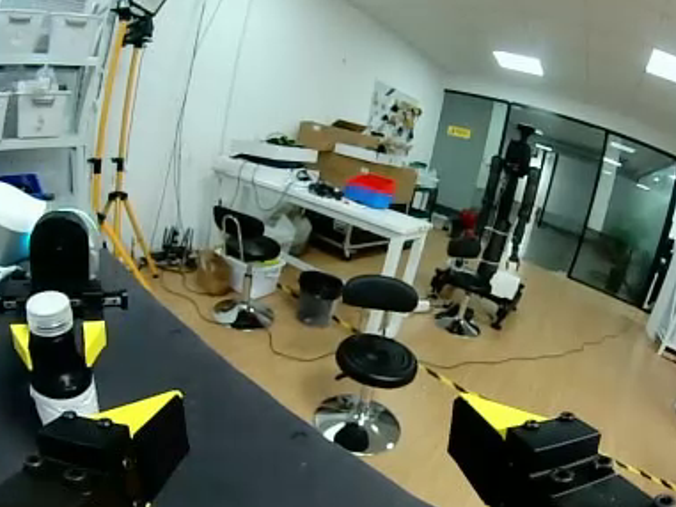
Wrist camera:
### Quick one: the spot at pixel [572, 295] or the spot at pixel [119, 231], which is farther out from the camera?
The spot at pixel [572, 295].

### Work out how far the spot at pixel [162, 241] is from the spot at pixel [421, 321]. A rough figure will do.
About 2.0 metres.

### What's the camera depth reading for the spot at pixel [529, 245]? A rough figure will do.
About 5.0 metres.

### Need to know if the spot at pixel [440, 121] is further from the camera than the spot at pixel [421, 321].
Yep.

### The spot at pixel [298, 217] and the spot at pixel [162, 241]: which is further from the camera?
The spot at pixel [298, 217].

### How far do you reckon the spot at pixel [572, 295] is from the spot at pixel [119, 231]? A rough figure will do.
About 4.7 metres.

